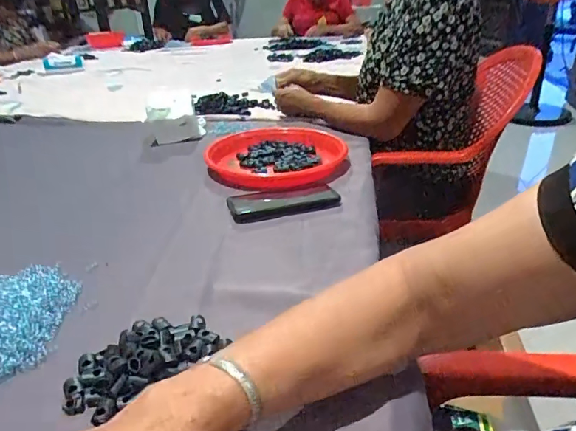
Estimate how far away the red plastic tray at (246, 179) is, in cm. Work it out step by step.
Edges: (203, 158), (347, 158)
Physical span: about 26.1 cm
Span in pixels = 347 - 203 = 144 px
Focal length: about 440 px
Distance = focal length * physical span / span in pixels = 440 * 26.1 / 144 = 79.8 cm
